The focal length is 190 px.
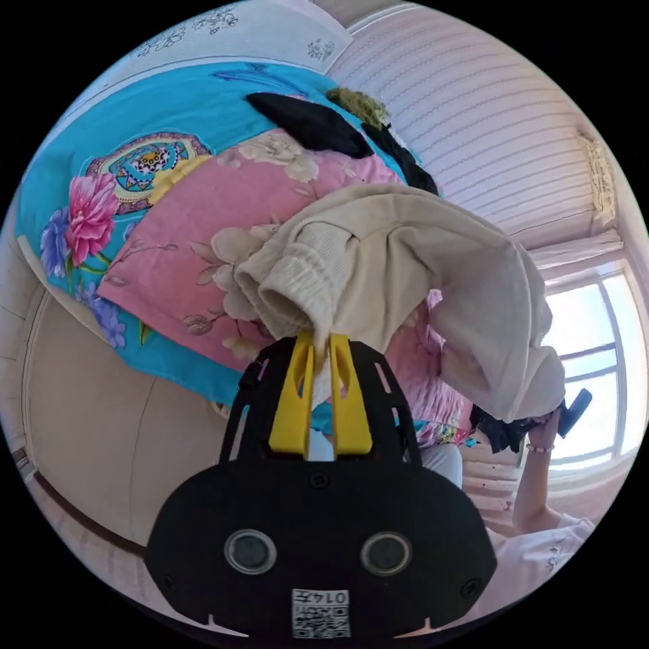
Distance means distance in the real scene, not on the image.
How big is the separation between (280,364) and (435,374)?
18.93 inches

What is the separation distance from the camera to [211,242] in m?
0.180

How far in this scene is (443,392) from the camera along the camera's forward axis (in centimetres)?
48.2

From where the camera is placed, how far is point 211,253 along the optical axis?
0.180m

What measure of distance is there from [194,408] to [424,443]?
872 mm

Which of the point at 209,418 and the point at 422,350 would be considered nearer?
the point at 422,350

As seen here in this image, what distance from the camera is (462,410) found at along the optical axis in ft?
1.979

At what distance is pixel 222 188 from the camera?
18.7 centimetres

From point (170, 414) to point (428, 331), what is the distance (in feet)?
3.002

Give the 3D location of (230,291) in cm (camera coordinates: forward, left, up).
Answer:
(19.2, 10.9, 4.4)

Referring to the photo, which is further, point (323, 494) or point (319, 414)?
point (319, 414)

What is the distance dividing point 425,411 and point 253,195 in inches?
22.99

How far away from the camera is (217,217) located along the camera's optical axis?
18.3 centimetres

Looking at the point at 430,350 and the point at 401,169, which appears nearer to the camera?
the point at 430,350

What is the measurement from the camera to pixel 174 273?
0.516 feet

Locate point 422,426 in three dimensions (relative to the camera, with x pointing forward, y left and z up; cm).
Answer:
(46.5, -27.3, -27.2)

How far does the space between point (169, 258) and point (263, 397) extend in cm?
19.5

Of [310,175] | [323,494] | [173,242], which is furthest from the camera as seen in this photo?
[310,175]

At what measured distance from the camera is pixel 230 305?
0.194m

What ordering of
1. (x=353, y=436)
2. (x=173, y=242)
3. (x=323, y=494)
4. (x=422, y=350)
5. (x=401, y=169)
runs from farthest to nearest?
1. (x=401, y=169)
2. (x=422, y=350)
3. (x=173, y=242)
4. (x=353, y=436)
5. (x=323, y=494)

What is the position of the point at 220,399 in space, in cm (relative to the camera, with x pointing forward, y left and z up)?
(23.7, 15.5, -9.8)

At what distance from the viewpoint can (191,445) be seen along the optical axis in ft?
1.824
